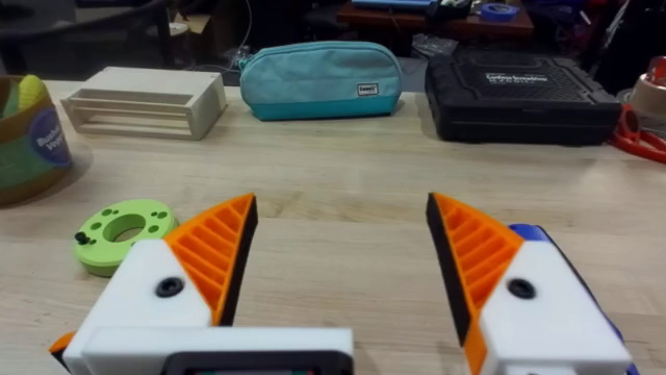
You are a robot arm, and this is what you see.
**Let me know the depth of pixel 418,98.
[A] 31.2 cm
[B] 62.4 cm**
[B]

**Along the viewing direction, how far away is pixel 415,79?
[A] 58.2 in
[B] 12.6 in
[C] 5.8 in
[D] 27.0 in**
[A]

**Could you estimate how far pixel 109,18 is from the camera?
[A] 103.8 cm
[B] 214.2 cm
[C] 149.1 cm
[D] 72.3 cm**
[A]

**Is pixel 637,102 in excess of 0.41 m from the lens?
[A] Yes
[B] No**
[A]

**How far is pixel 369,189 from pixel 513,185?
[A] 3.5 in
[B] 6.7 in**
[B]

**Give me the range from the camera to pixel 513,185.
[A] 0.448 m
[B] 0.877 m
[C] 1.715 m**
[A]

